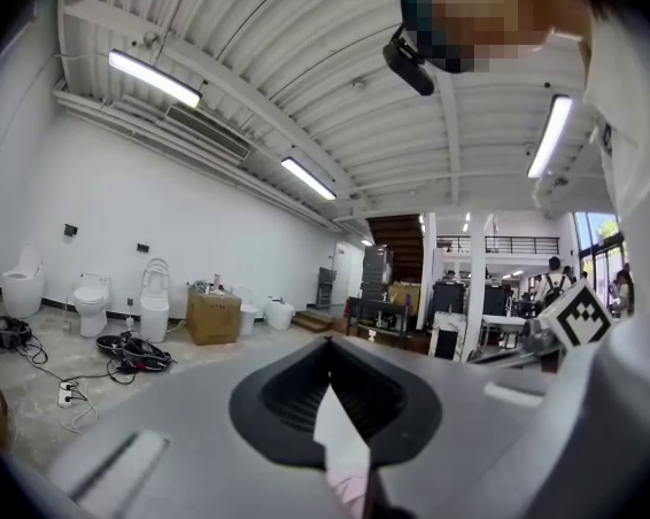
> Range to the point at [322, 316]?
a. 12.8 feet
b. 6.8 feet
a.
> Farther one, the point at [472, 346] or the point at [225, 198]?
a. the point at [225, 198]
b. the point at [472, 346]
a.
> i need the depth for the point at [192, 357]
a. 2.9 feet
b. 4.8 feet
b.
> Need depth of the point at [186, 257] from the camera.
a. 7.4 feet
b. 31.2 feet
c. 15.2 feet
a.
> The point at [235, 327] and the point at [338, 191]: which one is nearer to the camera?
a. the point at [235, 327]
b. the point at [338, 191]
a.
